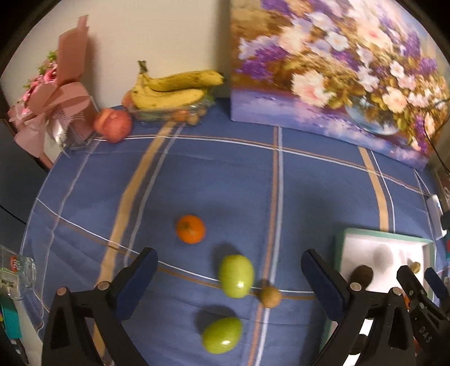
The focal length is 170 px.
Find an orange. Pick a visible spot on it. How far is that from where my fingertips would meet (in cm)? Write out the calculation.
Where the fingertips would meet: at (227, 242), depth ~ 13.1 cm
Orange: at (191, 230), depth ~ 20.1 cm
Forward = object depth - fingertip depth = 20.1 - 13.1 = 7.0 cm
Right of the fingertips ~ -4.3 cm
Down from the fingertips ~ 0.5 cm
Total distance = sqrt(forward**2 + right**2 + down**2) = sqrt(7.0**2 + (-4.3)**2 + 0.5**2) = 8.2 cm
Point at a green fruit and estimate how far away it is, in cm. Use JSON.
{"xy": [221, 337], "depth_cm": 13.7}
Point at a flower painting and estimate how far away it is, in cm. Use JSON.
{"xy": [294, 60], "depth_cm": 21.0}
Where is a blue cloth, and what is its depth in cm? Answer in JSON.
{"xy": [272, 193], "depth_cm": 24.6}
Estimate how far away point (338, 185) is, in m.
0.247
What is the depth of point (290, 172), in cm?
26.2
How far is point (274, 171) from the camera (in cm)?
26.4
